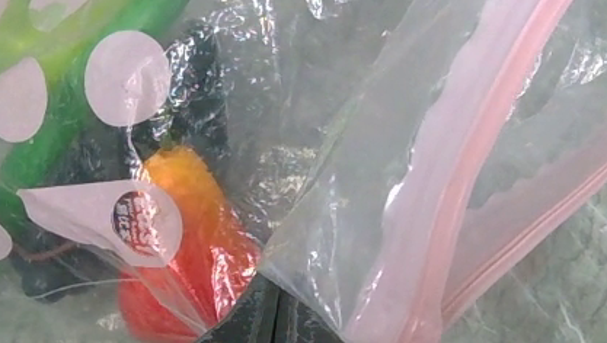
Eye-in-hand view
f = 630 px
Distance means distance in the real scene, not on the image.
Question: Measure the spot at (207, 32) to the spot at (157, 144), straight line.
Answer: 33 millimeters

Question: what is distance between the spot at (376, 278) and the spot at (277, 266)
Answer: 20 millimeters

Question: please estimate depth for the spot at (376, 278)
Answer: 116 millimeters

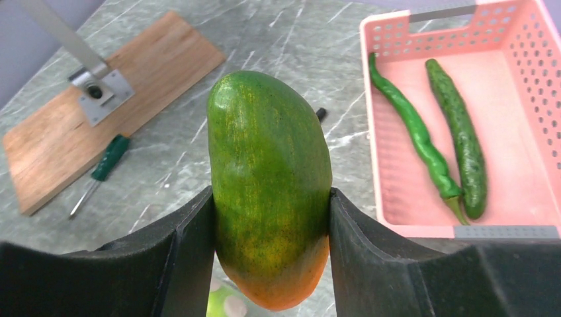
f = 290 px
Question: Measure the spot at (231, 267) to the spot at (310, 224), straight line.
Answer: 39 millimeters

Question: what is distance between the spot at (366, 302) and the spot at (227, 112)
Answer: 80 millimeters

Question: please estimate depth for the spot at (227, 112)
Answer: 112 millimeters

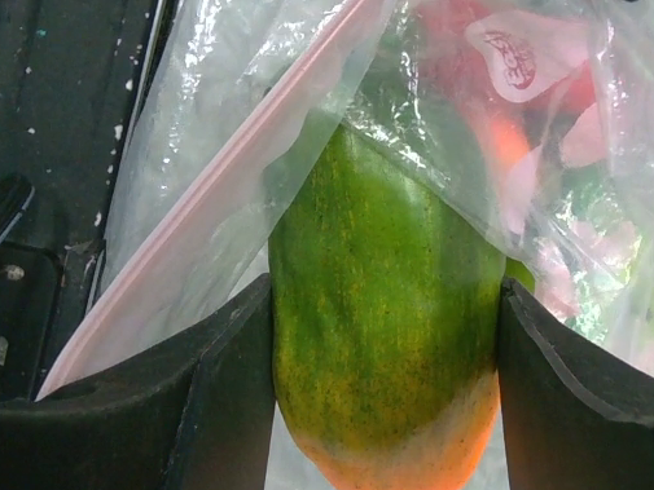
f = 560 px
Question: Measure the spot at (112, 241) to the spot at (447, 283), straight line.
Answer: 185 millimeters

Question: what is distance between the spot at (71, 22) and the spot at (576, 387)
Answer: 244 millimeters

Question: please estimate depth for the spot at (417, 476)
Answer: 128 millimeters

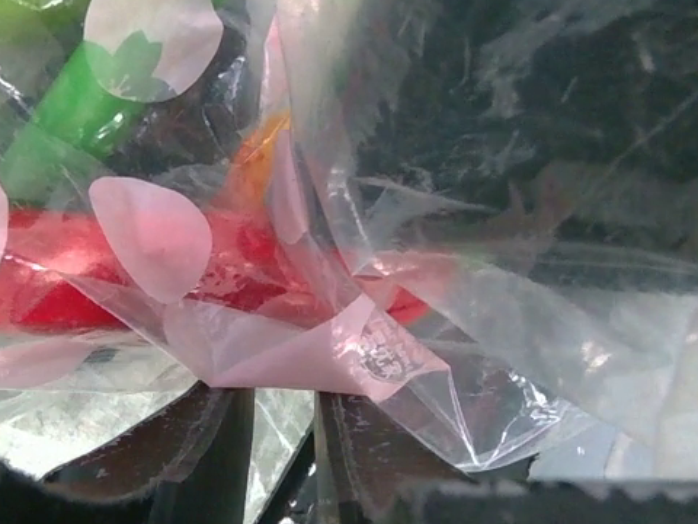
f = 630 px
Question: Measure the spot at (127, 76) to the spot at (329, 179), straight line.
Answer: 47 millimeters

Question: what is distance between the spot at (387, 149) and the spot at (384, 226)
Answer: 12 millimeters

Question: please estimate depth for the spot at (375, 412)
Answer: 100 millimeters

